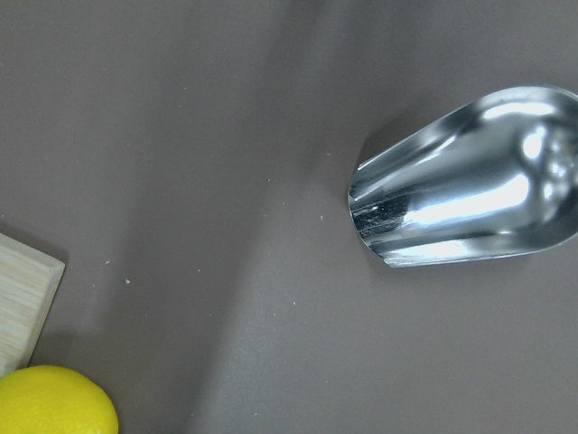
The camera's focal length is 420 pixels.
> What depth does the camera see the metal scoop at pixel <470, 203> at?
Maybe 264mm.
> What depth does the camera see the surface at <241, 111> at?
Maybe 281mm.
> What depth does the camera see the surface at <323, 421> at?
Maybe 300mm.
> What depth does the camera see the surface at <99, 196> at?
Maybe 291mm.
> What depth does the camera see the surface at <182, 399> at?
Maybe 303mm.
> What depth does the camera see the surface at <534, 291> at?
Maybe 285mm.
